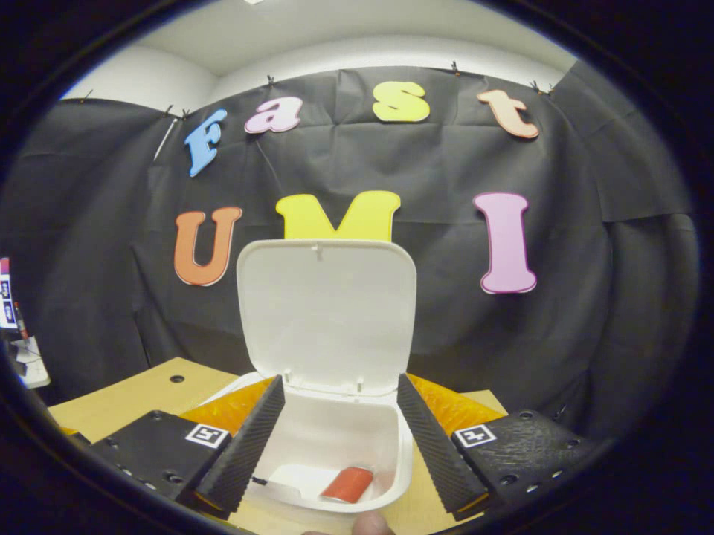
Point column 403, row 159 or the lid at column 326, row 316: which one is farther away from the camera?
Point column 403, row 159
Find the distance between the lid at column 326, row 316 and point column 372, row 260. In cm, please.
8.2 centimetres
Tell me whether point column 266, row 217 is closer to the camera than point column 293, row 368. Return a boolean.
False
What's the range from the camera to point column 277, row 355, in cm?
25.8 centimetres
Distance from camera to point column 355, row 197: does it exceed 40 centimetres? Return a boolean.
True
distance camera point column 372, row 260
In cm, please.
23.1 centimetres
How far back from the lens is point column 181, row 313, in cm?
67.1 centimetres
